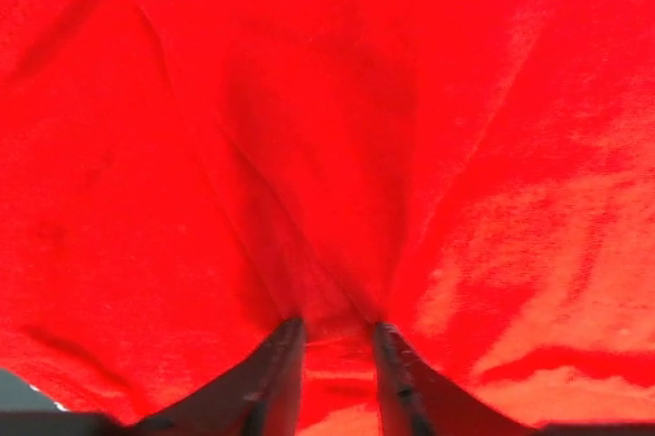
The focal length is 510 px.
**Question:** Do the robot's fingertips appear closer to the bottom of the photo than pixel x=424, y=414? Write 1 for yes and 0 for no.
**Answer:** 0.

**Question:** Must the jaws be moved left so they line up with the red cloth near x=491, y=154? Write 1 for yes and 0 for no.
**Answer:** 0

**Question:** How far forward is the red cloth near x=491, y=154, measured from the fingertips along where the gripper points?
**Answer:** 2.1 centimeters more.

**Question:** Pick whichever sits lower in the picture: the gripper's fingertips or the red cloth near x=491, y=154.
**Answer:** In the picture, the gripper's fingertips appear lower than the red cloth near x=491, y=154.

